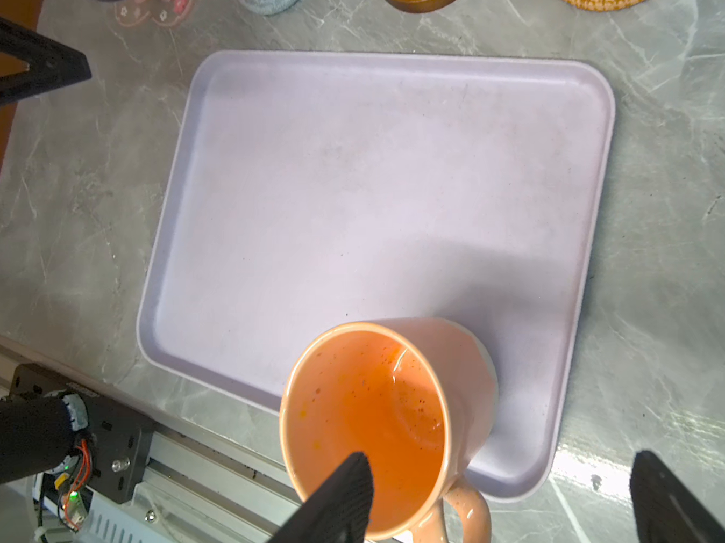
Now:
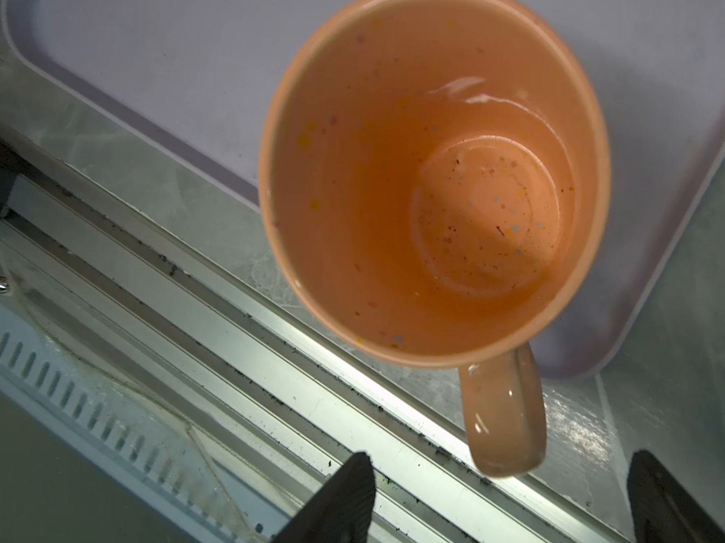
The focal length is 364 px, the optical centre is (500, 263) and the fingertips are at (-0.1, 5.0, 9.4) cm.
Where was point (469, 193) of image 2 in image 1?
[426, 373]
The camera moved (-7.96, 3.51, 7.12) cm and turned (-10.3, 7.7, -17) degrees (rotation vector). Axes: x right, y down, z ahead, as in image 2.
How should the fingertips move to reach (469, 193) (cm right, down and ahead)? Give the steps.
Match in image 1: (426, 373)
Lens distortion: small
Corrected for the turn = (426, 373) rotated by (10.3, -7.7, 17) degrees = (357, 275)
Parallax in x = 357 - 469 = -112 px
Pixels from centre = 357 - 500 = -143 px
Depth = (focal length * move right - pixels from centre * move ahead) / parallax = (364 * (-7.96) - (-143) * 7.12) / (-112) = (-2897.44 - (-1018.16)) / (-112) = -1879.28 / (-112) = 16.8 cm
Right of the camera ≈ -1.4 cm
Down from the camera ≈ -3.0 cm
From the fingertips = (right, down, depth) - fingertips = (-1.4, -3.0, 16.8) - (-0.1, 5.0, 9.4) = (-1.3, -8.0, 7.4) cm
Between the fingers? no
